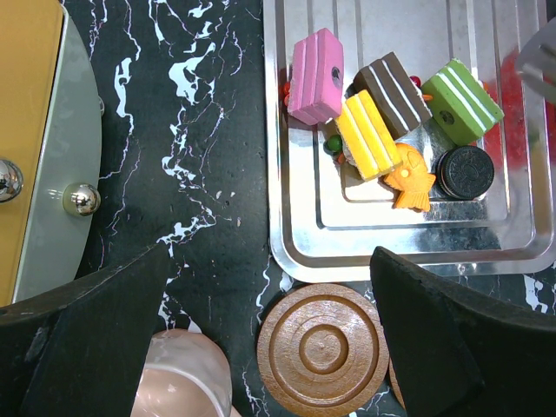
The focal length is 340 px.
Along the direction of approach, how far does the tray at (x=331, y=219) lie ahead of the tips? Tell me briefly.
10.1 cm more.
What's the fingertip-to-target distance if the target is the orange fish? Answer in a sentence.
The gap is 18.2 cm.
whats the distance gripper tips -> the pink sweet
Tell me briefly.
17.2 cm, roughly.
Would the tool's pointing direction hit within 5 cm of the tray?
Nope.
